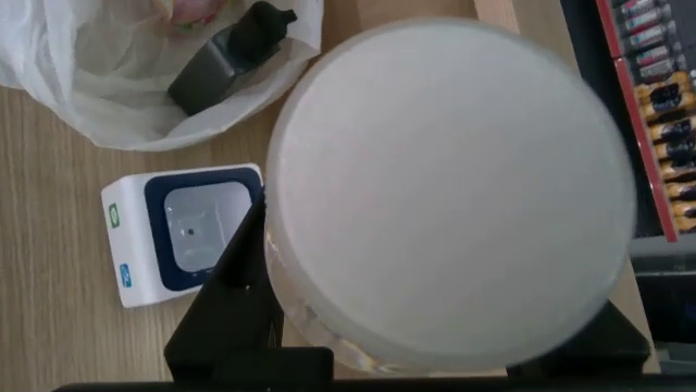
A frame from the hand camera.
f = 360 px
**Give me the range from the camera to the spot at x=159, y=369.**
27 cm

